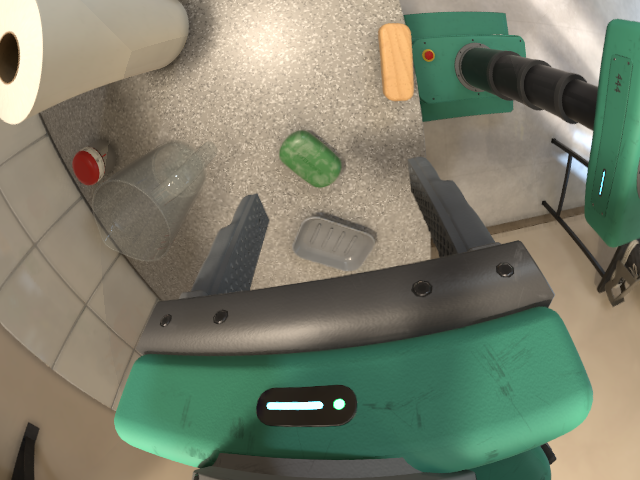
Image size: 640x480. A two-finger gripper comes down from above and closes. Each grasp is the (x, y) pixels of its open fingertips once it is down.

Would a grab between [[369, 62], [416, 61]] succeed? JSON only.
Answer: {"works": true}

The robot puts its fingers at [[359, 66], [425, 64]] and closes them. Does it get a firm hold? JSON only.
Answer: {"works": true}

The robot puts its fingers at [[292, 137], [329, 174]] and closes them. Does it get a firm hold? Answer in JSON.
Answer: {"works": false, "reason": "too_narrow"}

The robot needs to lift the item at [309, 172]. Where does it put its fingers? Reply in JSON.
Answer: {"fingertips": [[293, 174], [330, 137]]}

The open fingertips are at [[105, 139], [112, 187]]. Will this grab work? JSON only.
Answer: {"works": false, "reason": "slips"}

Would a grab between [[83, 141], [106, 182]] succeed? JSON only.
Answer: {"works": true}

